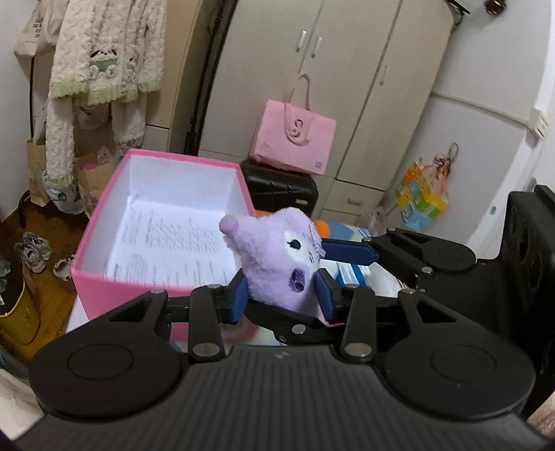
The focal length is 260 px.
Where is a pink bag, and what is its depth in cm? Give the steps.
Pixel: (293, 138)
Endpoints: (263, 112), (334, 133)
Size in pixels = sqrt((334 - 263)**2 + (133 - 112)**2) = 74 px
Physical size ~ 31.1 cm
Distance = focal length * physical size / size in pixels = 260 * 31.1 / 74 = 109.3 cm
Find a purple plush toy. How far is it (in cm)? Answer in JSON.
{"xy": [280, 251], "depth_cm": 13.9}
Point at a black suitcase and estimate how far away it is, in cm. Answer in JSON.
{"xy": [274, 190], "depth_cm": 104.2}
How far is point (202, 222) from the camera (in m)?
0.462
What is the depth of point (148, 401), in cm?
3.8
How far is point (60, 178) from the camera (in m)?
0.656
